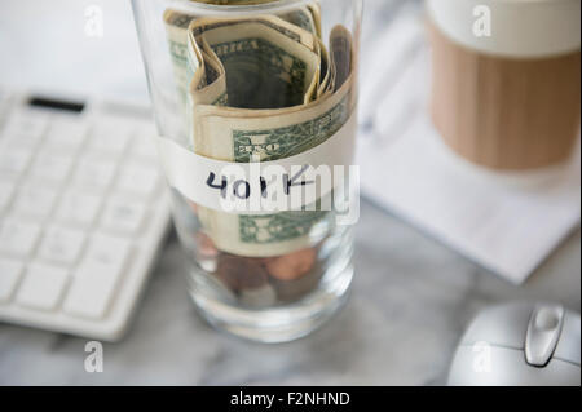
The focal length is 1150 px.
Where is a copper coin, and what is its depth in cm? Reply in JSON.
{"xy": [291, 265], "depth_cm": 44.9}
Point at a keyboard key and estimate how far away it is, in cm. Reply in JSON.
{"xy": [91, 293], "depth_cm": 46.4}
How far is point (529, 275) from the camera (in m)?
0.48
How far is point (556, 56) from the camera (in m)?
0.46
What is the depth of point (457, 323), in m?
0.47
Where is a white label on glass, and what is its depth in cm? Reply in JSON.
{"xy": [261, 176], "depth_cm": 40.9}
